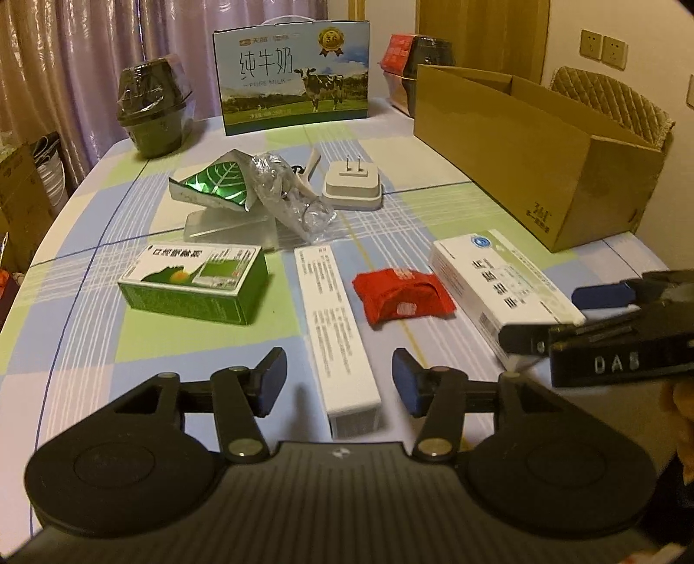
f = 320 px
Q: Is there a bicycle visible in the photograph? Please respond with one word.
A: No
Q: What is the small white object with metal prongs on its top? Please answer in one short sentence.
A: It is a plug adapter.
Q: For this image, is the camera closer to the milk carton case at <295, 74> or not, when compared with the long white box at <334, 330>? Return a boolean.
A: false
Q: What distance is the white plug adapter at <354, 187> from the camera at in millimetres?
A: 323 millimeters.
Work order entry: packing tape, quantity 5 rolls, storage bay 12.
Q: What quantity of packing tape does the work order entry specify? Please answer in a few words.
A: 5 rolls
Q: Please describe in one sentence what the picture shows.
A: The picture shows black robotic grippers in front of a table with a checked covering, on which small boxes, packets, a white plug adapter and larger cartons are placed.
